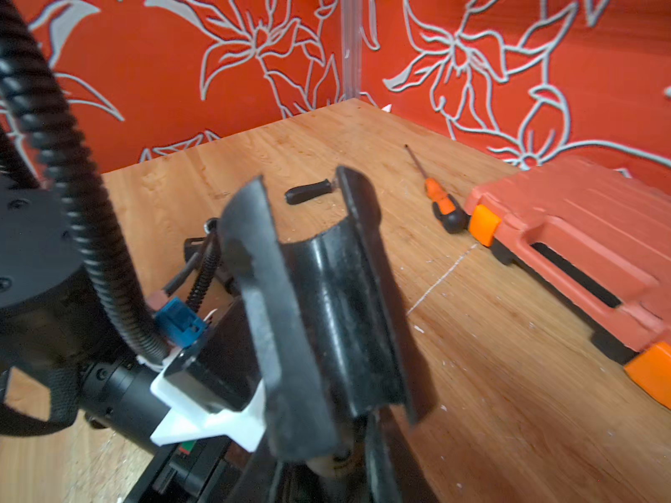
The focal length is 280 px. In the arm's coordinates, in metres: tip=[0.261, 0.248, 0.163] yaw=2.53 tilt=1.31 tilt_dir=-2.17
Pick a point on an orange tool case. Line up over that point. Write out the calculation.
Orange tool case: pixel (636, 254)
Where the gripper would land: (341, 499)
Error right in the image ≈ 0.279 m
Error up in the image ≈ 0.158 m
Image right, in the arm's axes = (cos(yaw), sin(yaw)) = (cos(2.53), sin(2.53)) = (-0.819, 0.574)
Image up, in the arm's axes = (-sin(yaw), cos(yaw)) = (-0.574, -0.819)
Move = error right × image right + error up × image up = 0.279 × (-0.819, 0.574) + 0.158 × (-0.574, -0.819) = (-0.319, 0.031) m
New position = tip + move = (0.261, 0.248) + (-0.319, 0.031) = (-0.058, 0.279) m
Distance to move = √((-0.319)² + 0.031²) = 0.321 m
Lined up to begin with (within 0.02 m)? 0.321 ≥ 0.02, so no
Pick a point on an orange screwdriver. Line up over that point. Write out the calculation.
Orange screwdriver: pixel (448, 212)
Where the gripper would land: (341, 499)
Error right in the image ≈ 0.143 m
Error up in the image ≈ 0.264 m
Image right, in the arm's axes = (cos(yaw), sin(yaw)) = (cos(2.53), sin(2.53)) = (-0.819, 0.574)
Image up, in the arm's axes = (-sin(yaw), cos(yaw)) = (-0.574, -0.819)
Move = error right × image right + error up × image up = 0.143 × (-0.819, 0.574) + 0.264 × (-0.574, -0.819) = (-0.269, -0.134) m
New position = tip + move = (0.261, 0.248) + (-0.269, -0.134) = (-0.008, 0.114) m
Distance to move = √((-0.269)² + (-0.134)²) = 0.301 m
Lined up to begin with (within 0.02 m)? 0.301 ≥ 0.02, so no
